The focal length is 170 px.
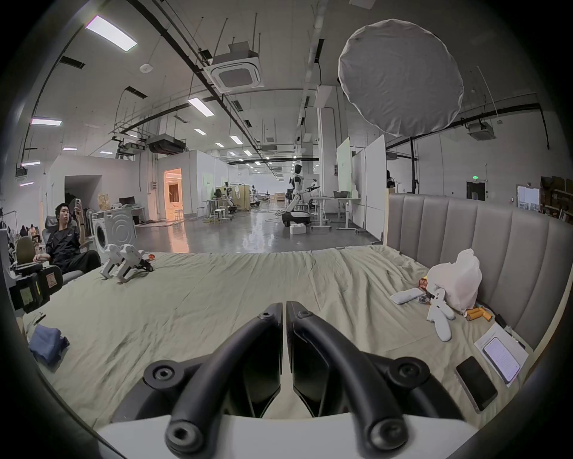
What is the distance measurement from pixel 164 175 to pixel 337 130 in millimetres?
7198

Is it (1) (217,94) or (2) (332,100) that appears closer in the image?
(1) (217,94)

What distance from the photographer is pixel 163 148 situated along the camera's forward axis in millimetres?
4972

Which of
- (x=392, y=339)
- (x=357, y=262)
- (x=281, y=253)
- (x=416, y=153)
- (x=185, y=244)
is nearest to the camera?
(x=392, y=339)

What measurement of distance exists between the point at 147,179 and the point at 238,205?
421.2 cm

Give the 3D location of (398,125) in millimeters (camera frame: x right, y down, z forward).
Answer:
(757, -711, 842)

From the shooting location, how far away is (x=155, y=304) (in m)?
0.457

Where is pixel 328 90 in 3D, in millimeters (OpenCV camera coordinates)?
(989, -3344, 3092)

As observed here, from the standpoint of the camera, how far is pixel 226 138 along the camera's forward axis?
6567 millimetres

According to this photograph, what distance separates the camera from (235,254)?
100.6 centimetres

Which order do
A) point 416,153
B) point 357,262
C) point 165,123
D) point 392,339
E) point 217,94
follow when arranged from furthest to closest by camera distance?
point 416,153 > point 165,123 > point 217,94 > point 357,262 > point 392,339

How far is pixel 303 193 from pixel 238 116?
4564 millimetres

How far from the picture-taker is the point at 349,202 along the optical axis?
13.668 feet

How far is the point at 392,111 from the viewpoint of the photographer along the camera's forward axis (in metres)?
0.791

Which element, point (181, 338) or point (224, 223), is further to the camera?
point (224, 223)

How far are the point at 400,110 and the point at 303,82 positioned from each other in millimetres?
5163

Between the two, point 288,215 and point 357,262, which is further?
point 288,215

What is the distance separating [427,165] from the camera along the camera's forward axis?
5.223m

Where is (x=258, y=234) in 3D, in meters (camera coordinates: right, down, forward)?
(-0.611, 0.095, 3.670)

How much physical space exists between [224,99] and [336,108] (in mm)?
3849

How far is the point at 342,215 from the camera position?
500.0 cm

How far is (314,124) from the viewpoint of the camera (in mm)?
5962

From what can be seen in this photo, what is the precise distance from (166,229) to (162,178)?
9.990 feet
